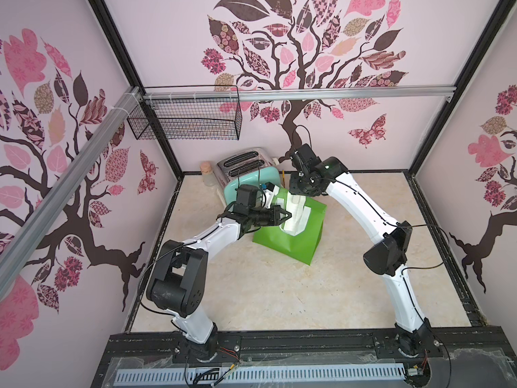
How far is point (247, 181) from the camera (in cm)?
96.1
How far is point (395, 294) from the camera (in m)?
0.62
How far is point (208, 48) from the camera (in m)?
0.83
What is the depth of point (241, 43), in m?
0.82
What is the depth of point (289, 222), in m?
0.88
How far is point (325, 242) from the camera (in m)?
1.00
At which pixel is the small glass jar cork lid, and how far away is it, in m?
(207, 167), 1.105 m
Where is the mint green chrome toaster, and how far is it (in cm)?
(255, 166), 100.4 cm
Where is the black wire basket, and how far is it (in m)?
(150, 119), 0.978 m
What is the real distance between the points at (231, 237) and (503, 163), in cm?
85.3
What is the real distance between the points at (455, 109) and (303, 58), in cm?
63.7
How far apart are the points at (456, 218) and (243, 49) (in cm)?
101.0
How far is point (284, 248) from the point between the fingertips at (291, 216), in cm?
12.0
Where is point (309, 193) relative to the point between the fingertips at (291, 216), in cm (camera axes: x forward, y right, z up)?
-9.3, 5.6, 8.2
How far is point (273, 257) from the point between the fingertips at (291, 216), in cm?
18.1
